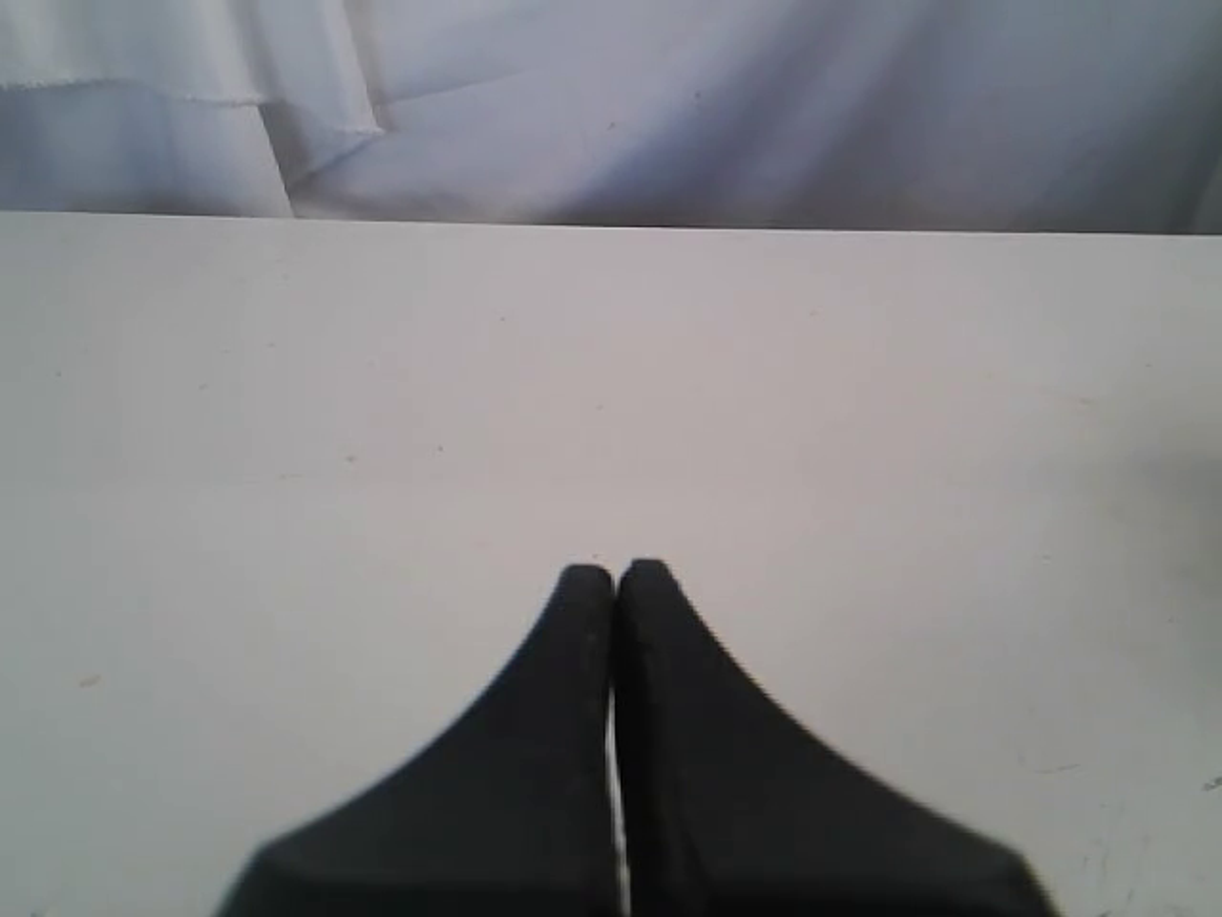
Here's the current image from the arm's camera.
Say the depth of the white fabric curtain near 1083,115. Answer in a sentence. The white fabric curtain near 1083,115 is at a depth of 78.0 cm.
